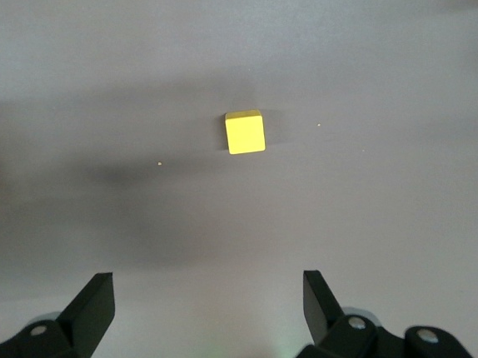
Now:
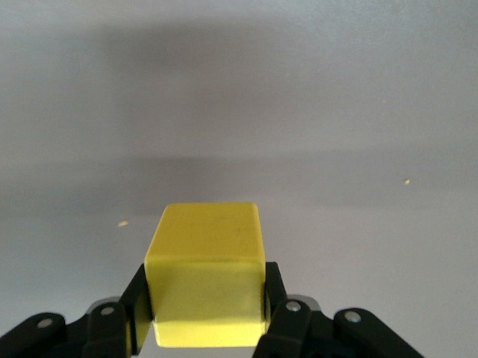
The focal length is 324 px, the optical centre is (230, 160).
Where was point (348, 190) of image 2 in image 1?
[290, 131]
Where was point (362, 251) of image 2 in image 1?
[304, 170]
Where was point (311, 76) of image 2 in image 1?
[263, 69]
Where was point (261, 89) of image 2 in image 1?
[239, 77]
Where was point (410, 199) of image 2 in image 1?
[325, 134]
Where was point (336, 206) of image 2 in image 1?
[285, 142]
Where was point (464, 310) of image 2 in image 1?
[368, 206]
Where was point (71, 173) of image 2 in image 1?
[132, 133]
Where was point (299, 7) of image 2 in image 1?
[254, 35]
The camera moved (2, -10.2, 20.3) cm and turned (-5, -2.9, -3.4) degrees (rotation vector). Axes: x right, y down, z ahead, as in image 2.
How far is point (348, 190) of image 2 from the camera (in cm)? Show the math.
In image 1: (290, 131)
Lens distortion: small
With the camera's turn undone = (290, 131) rotated by (5, 2.9, 3.4) degrees = (310, 106)
Parallax in y = 106 - 190 = -84 px
Pixels from centre = 106 - 160 = -54 px
Depth = (focal length × move down - pixels from centre × move ahead) / parallax = (324 × (-10.2) - (-54) × 20.3) / (-84) = (-3304.8 - (-1096.2)) / (-84) = -2208.6 / (-84) = 26.3 cm
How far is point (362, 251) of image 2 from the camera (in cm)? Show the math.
In image 1: (304, 170)
Lens distortion: small
With the camera's turn undone = (304, 170) rotated by (5, 2.9, 3.4) degrees = (322, 147)
Parallax in y = 147 - 251 = -104 px
Pixels from centre = 147 - 160 = -13 px
Depth = (focal length × move down - pixels from centre × move ahead) / parallax = (324 × (-10.2) - (-13) × 20.3) / (-104) = (-3304.8 - (-263.9)) / (-104) = -3040.9 / (-104) = 29.2 cm
